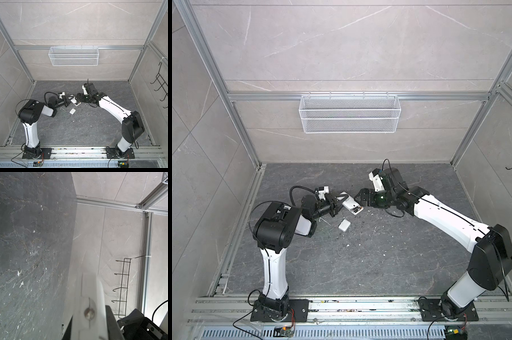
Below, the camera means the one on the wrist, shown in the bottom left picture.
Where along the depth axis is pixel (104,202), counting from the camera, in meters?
0.746 meters

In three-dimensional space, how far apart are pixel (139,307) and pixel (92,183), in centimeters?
73.2 centimeters

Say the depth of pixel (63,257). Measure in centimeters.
53.0 centimeters

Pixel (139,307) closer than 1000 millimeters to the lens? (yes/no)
Yes

